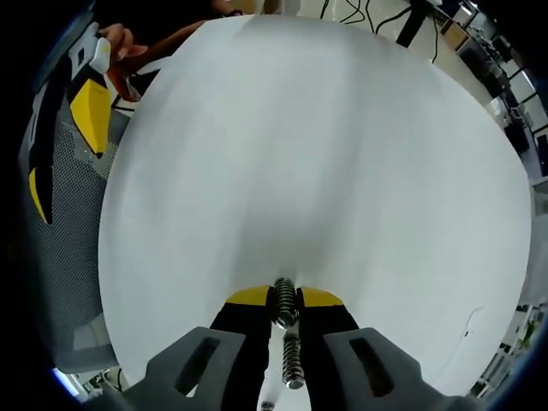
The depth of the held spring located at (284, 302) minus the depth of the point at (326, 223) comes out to -1.8 inches.
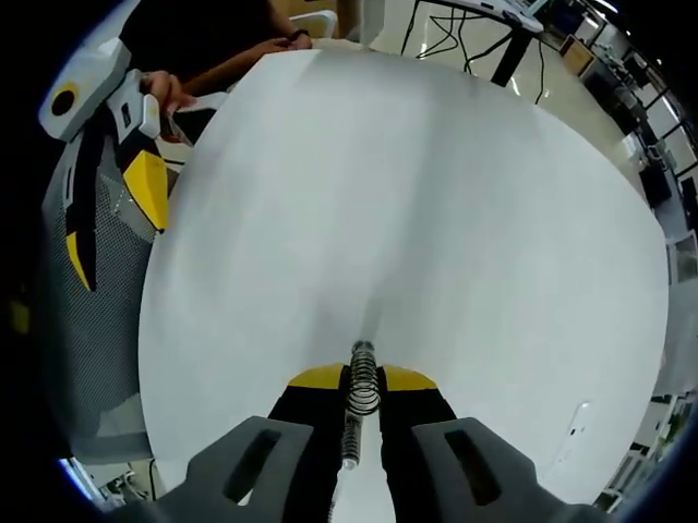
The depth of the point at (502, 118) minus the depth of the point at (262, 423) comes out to 6.3 inches.
